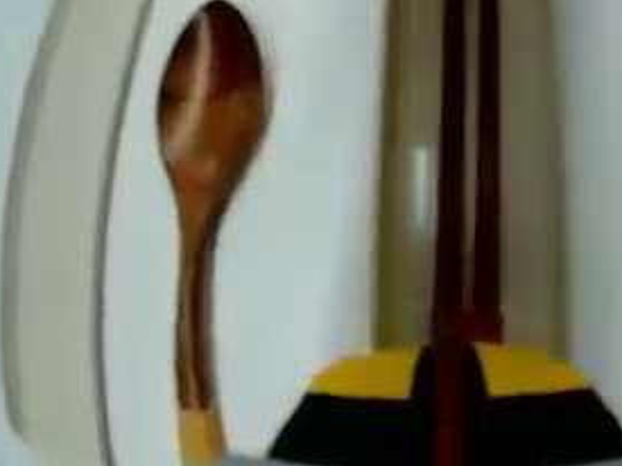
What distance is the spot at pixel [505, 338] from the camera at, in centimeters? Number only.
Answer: 12.6
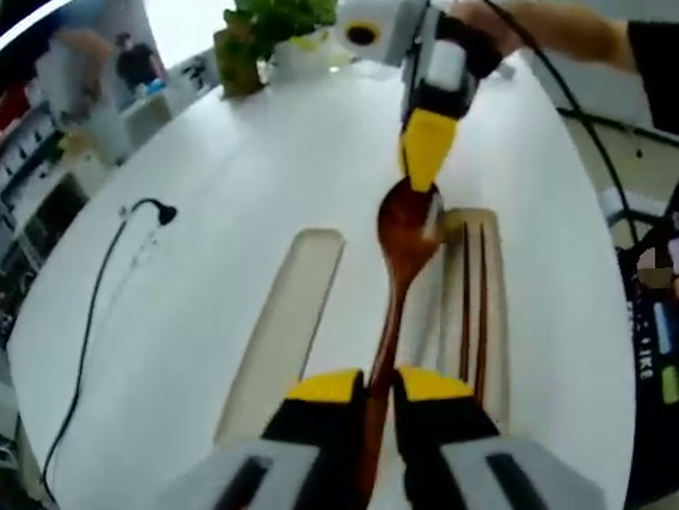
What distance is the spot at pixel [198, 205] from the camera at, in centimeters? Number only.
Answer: 42.0
